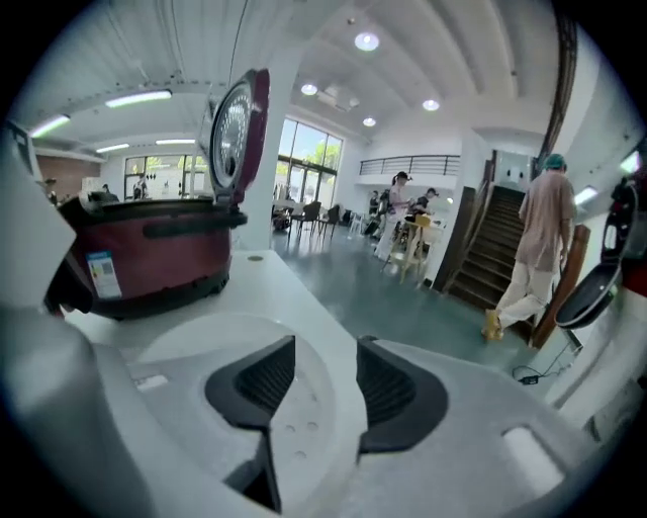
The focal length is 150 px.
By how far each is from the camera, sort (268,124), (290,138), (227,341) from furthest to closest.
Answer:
1. (290,138)
2. (268,124)
3. (227,341)

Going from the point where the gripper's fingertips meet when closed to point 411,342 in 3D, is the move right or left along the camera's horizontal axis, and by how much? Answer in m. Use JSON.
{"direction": "right", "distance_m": 0.636}

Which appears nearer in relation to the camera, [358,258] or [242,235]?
[242,235]

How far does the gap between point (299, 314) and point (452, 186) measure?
5.935 m

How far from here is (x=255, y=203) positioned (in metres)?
1.157

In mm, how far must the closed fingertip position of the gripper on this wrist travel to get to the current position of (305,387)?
135

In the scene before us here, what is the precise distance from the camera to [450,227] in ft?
4.735

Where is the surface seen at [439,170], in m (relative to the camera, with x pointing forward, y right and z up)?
(4.031, 3.907, 3.042)

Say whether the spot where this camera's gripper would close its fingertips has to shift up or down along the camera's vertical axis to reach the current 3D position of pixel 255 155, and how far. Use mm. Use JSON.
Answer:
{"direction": "up", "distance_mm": 239}

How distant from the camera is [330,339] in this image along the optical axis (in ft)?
0.847

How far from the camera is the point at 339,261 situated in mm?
2299

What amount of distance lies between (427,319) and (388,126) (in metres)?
7.296

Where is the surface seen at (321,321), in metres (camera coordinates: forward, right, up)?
(0.301, -0.006, -0.128)

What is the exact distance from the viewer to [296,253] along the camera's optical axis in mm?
2422

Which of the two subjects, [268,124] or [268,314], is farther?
[268,124]

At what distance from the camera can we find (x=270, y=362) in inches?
2.57

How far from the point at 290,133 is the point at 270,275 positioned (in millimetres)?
6626

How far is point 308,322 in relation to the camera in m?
0.291

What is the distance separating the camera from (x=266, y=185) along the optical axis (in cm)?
113.2

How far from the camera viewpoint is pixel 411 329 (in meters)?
1.055

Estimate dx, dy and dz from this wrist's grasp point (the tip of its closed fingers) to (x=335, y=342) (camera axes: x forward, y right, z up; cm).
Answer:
(14.7, 2.6, -9.6)

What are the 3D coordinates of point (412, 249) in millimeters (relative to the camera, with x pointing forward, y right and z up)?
(1896, 1196, 137)

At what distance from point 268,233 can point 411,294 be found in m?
1.625

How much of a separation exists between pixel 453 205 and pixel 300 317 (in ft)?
6.629

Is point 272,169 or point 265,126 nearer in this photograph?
point 265,126

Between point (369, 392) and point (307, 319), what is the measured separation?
0.242 meters

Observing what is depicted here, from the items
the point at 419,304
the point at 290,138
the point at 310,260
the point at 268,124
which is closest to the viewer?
the point at 268,124
